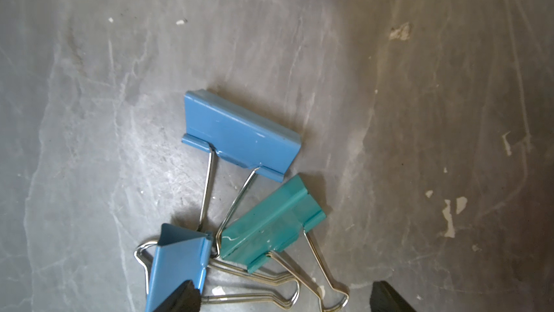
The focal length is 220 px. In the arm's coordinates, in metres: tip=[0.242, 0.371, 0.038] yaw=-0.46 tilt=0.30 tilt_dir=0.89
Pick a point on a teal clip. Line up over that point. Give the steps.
Teal clip: pixel (269, 230)
Going straight down, the gripper lands at: (279, 256)
Error right in the picture ≈ -0.005 m
Error up in the picture ≈ 0.017 m
Picture right, in the arm's axes = (cos(yaw), sin(yaw)) = (cos(-0.46), sin(-0.46)) = (0.896, -0.444)
Picture up, in the arm's axes = (-sin(yaw), cos(yaw)) = (0.444, 0.896)
Move = error right × picture right + error up × picture up = -0.005 × (0.896, -0.444) + 0.017 × (0.444, 0.896) = (0.003, 0.017) m
Goal = tip + move = (0.242, 0.371) + (0.003, 0.017) = (0.245, 0.388) m
Distance to move = √(0.003² + 0.017²) = 0.017 m
Lined up to begin with (within 0.02 m)? 0.017 < 0.02, so yes
